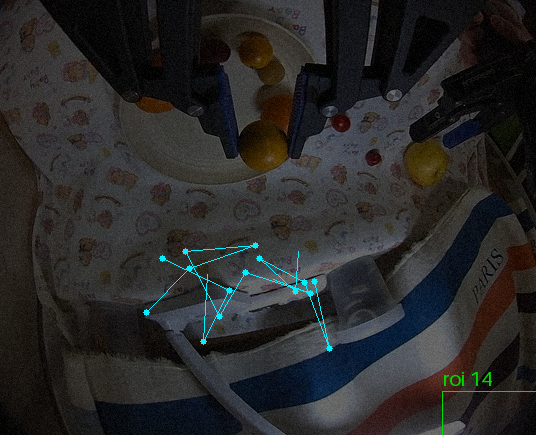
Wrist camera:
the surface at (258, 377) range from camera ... 26.4 cm
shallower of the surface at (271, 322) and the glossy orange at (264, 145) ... The glossy orange at (264, 145)
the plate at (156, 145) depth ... 20.0 cm
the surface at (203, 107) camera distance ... 7.4 cm
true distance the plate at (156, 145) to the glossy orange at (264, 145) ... 15.4 cm
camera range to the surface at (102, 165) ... 22.3 cm
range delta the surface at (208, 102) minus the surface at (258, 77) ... -10.0 cm
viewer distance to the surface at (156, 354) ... 26.9 cm
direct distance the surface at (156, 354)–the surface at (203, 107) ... 36.6 cm
